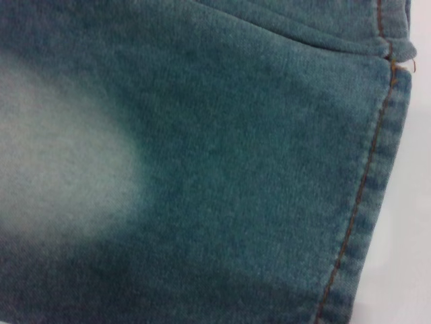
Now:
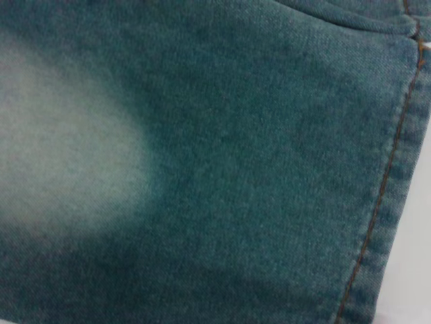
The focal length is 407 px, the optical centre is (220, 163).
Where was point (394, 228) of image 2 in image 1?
[370, 235]
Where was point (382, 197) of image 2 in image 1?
[358, 206]
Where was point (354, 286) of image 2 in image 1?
[332, 289]
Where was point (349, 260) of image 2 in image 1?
[328, 264]
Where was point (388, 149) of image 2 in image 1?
[363, 161]
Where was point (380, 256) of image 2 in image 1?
[356, 261]
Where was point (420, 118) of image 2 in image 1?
[393, 132]
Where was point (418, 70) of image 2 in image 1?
[391, 88]
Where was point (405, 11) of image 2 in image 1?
[380, 34]
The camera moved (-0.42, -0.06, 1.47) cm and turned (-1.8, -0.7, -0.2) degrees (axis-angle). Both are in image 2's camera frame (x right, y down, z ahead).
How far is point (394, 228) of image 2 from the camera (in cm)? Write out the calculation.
Same point in image 1: (370, 235)
Lens distortion: small
With the camera's turn undone = (370, 235) rotated by (1.8, 0.7, 0.2) degrees = (375, 223)
Shift in x = 375 - 394 = -19 px
Pixels from centre = 375 - 220 = 155 px
Depth = (focal length * move right - pixels from centre * move ahead) / shift = (407 * (-0.42) - 155 * 1.47) / (-19) = (-170.94 - 227.85) / (-19) = -398.79 / (-19) = 21.0 cm
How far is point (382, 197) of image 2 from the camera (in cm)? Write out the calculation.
Same point in image 1: (358, 206)
Lens distortion: small
With the camera's turn undone = (358, 206) rotated by (1.8, 0.7, 0.2) degrees = (363, 194)
Shift in x = 363 - 382 = -19 px
Pixels from centre = 363 - 220 = 143 px
Depth = (focal length * move right - pixels from centre * move ahead) / shift = (407 * (-0.42) - 143 * 1.47) / (-19) = (-170.94 - 210.21) / (-19) = -381.15 / (-19) = 20.1 cm
